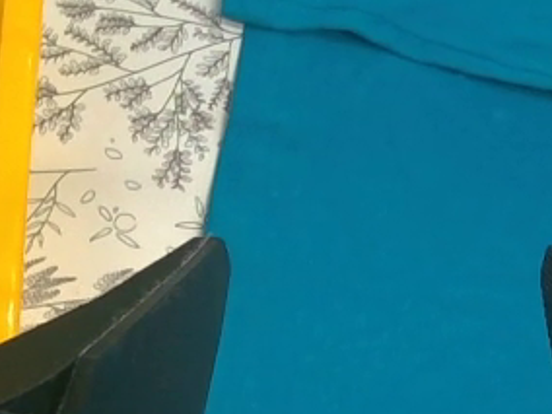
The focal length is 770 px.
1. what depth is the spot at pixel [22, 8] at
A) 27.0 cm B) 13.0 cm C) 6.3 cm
A
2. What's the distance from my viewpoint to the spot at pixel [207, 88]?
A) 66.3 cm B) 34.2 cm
B
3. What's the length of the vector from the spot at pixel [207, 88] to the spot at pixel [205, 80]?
0.4 cm.
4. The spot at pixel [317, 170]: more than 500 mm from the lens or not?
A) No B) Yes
A
